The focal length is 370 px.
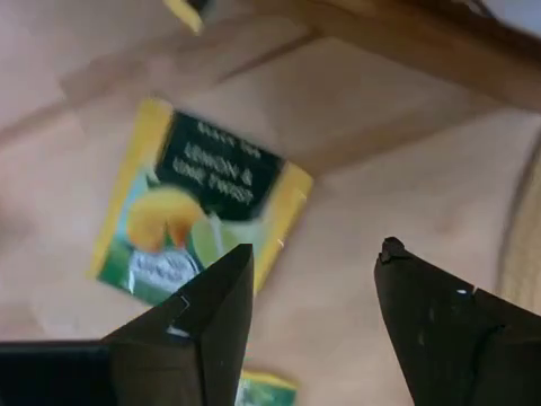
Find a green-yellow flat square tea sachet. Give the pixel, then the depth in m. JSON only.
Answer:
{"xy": [200, 203], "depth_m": 0.136}

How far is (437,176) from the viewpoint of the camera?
0.422ft

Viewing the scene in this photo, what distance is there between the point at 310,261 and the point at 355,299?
0.082ft

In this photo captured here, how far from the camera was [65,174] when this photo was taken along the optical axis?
143 millimetres

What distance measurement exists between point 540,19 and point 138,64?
132 millimetres

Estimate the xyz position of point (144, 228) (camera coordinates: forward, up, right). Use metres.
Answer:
(0.141, -0.010, -0.047)

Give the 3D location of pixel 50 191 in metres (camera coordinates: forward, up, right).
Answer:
(0.145, 0.005, -0.085)

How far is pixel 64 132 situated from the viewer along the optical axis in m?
0.14

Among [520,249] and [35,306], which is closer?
[520,249]

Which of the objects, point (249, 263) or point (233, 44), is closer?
point (249, 263)

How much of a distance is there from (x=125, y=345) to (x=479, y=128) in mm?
128

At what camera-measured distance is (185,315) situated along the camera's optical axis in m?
0.07

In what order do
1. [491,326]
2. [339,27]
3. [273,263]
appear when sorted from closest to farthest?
[491,326] < [339,27] < [273,263]

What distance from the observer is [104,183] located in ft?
0.47

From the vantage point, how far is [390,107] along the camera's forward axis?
123mm

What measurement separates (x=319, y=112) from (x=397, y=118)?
0.088ft

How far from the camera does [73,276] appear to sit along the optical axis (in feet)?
0.52

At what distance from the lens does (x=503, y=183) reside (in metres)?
0.13
